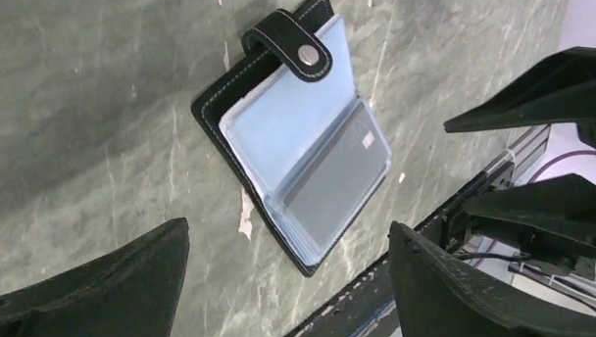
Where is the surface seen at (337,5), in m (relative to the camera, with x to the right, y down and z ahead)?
(0.024, -0.096, 0.251)

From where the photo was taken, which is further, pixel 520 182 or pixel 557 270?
pixel 520 182

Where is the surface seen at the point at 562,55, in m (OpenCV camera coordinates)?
(0.153, -0.066, 0.243)

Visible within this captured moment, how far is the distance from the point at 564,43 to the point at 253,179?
651 mm

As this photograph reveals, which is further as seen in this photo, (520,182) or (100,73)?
(520,182)

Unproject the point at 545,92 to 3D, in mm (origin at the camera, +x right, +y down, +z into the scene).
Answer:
(140, -43, 236)

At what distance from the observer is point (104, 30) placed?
0.532 feet

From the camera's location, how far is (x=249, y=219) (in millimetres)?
251

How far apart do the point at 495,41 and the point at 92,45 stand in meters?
0.407

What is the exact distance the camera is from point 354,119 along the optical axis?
0.272 meters

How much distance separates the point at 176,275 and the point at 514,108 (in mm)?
196

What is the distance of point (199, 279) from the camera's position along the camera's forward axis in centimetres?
23.5

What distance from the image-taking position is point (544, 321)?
0.210ft

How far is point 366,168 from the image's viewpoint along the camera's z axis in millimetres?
291

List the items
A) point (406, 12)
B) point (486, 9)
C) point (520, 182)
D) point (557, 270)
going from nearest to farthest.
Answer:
1. point (406, 12)
2. point (486, 9)
3. point (557, 270)
4. point (520, 182)

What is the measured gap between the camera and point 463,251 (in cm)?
54.5

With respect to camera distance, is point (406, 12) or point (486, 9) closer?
point (406, 12)

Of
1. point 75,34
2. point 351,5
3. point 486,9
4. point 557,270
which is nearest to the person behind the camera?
point 75,34

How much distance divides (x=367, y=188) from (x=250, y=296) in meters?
0.108

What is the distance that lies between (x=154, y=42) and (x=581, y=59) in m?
0.218

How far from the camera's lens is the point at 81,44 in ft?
0.518

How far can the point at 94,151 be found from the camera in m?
0.173

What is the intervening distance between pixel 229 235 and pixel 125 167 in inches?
3.10
